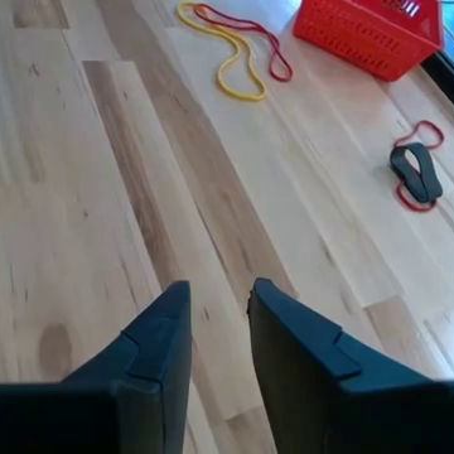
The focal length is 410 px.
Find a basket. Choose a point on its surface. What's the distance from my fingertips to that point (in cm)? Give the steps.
Where the fingertips would meet: pixel (226, 296), depth: about 10.9 cm
Basket: pixel (382, 33), depth: about 40.0 cm
Forward = object depth - fingertip depth = 40.0 - 10.9 = 29.1 cm
Right of the fingertips: about 18.3 cm
Down from the fingertips: about -21.0 cm
Distance = sqrt(forward^2 + right^2 + down^2) = sqrt(29.1^2 + 18.3^2 + (-21.0)^2) = 40.3 cm
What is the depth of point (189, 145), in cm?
31.0
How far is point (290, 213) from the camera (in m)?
0.303
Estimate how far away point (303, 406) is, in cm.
6.9
